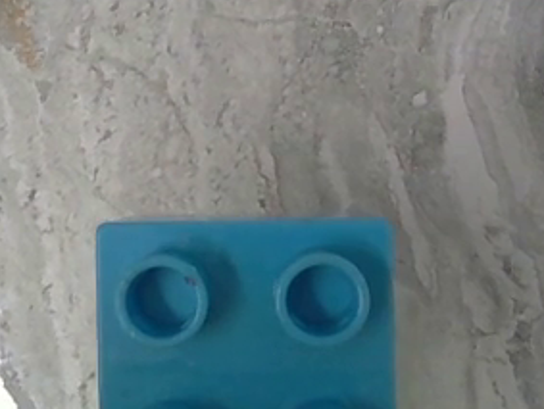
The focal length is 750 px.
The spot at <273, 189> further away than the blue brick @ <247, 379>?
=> Yes.
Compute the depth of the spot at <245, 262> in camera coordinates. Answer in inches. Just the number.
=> 3.1
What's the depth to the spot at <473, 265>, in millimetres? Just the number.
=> 139
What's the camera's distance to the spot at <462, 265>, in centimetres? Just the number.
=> 13.9
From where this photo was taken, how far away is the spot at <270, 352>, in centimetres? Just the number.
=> 7.8
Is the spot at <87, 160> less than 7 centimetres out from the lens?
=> No.
